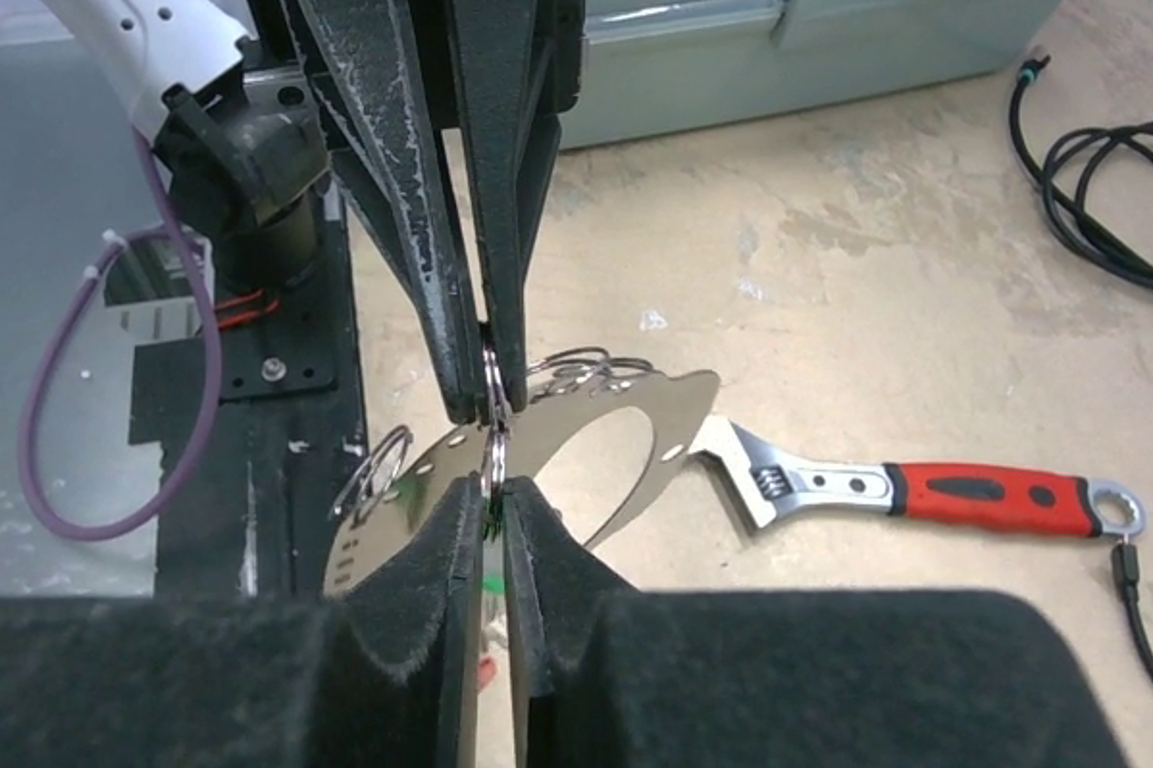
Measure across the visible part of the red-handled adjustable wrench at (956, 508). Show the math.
Actual span: about 21.7 cm
Edges: (723, 470), (1128, 537)
Span in the image = sqrt((1128 - 723)^2 + (537 - 470)^2) = 411 px
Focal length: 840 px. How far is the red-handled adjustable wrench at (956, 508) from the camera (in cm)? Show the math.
Distance from the camera = focal length * actual span / span in the image = 840 * 21.7 / 411 = 44.4 cm
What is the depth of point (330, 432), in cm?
46.9
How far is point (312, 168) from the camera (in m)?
0.44
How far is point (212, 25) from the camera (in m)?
0.41
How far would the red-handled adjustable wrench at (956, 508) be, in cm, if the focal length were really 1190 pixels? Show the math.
Distance from the camera = focal length * actual span / span in the image = 1190 * 21.7 / 411 = 62.8 cm
